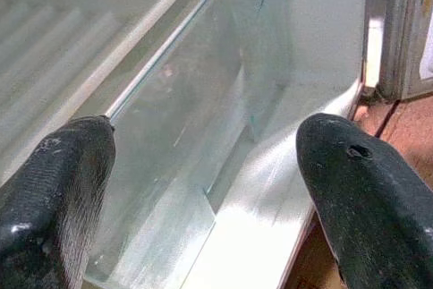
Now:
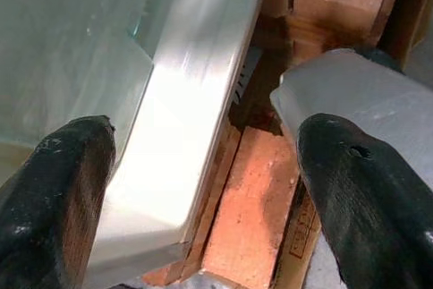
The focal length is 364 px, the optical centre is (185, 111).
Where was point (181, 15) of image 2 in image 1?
[249, 180]
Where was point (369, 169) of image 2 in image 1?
on the gripper
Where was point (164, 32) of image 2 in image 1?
[231, 192]
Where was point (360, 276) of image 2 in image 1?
on the gripper
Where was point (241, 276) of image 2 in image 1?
out of view
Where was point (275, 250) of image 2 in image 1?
out of view
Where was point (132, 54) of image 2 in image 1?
[201, 208]
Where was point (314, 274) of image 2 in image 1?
out of view
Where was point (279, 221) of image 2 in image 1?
out of view
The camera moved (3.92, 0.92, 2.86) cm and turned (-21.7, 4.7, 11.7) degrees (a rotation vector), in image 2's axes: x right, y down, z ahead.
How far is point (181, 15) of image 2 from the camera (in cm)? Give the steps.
Same point in image 1: (249, 180)
Lens distortion: small
Without the rotation = (249, 180) rotated by (21.7, -4.7, -11.7) degrees = (217, 30)
Disparity in x = 217 − 181 = 36 px
Pixels from centre = 217 − 185 = 32 px
Depth = (focal length × move right − pixels from centre × move ahead) / disparity = (364 × 3.92 − 32 × 2.86) / 36 = (1426.88 − 91.52) / 36 = 1335.36 / 36 = 37.1 cm
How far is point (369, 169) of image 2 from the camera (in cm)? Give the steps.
Same point in image 1: it moves with the camera, so can't triangulate
Estimated depth ≈ 6.7 cm
